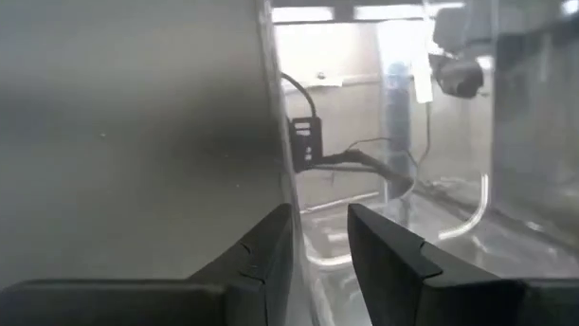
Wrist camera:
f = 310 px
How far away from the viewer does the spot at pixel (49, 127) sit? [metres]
0.168 metres
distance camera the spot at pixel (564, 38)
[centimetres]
21.9 centimetres
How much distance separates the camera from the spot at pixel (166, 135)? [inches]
7.1 inches
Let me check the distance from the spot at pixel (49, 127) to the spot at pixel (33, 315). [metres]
0.171 metres
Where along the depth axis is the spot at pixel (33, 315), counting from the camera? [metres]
0.035 metres
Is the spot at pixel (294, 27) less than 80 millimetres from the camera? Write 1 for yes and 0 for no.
0
